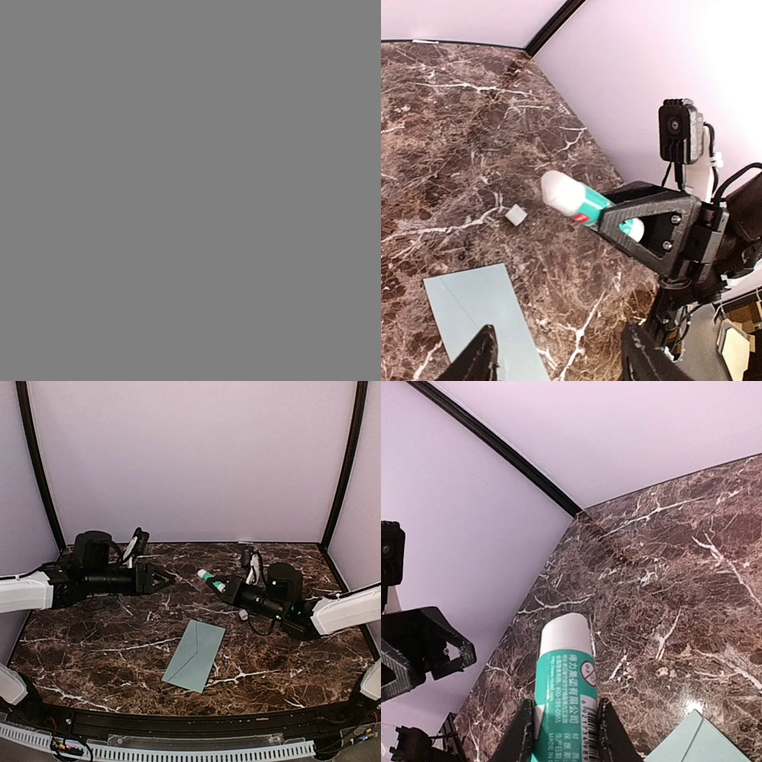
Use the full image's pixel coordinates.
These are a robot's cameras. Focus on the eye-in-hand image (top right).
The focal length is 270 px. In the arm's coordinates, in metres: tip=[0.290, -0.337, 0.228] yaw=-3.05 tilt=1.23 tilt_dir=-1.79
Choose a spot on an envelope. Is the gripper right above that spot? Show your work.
Envelope: at (477, 318)
Where the gripper would land: (421, 351)
Offset right in the image ≈ 0.058 m
Offset up in the image ≈ 0.052 m
Image right, in the arm's axes = (cos(yaw), sin(yaw)) = (cos(-3.05), sin(-3.05)) = (-0.996, -0.091)
Image up, in the arm's axes = (-sin(yaw), cos(yaw)) = (0.091, -0.996)
Move = offset right × image right + offset up × image up = 0.058 × (-0.996, -0.091) + 0.052 × (0.091, -0.996) = (-0.053, -0.057) m
Goal = tip + move = (0.290, -0.337) + (-0.053, -0.057) = (0.237, -0.394) m
Length of the move = √((-0.053)² + (-0.057)²) = 0.078 m
Lined up (within 0.02 m)? 0.078 ≥ 0.02, so no
